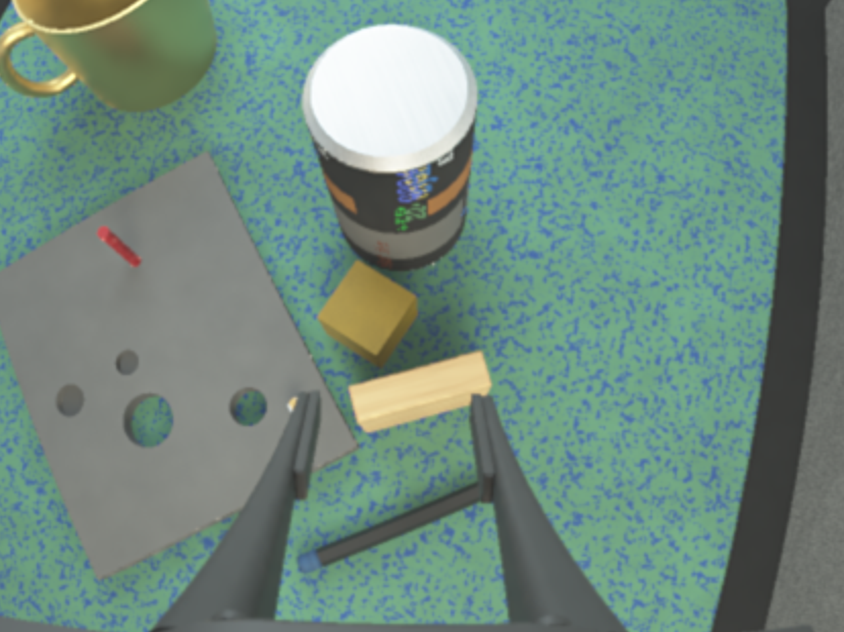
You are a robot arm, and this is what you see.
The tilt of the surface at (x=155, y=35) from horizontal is 86 deg.
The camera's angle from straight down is 15 deg.
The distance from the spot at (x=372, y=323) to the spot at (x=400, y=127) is 0.10 meters.
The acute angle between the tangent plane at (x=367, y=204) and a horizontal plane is 90 deg.
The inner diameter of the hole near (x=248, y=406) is 0.02 meters.
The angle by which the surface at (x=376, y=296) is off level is 0 deg.
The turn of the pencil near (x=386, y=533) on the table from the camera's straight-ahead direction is 70 deg.
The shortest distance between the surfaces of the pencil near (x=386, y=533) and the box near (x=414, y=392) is 0.04 meters.
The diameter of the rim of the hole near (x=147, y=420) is 0.03 meters.
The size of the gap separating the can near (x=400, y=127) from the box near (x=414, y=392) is 0.06 meters.
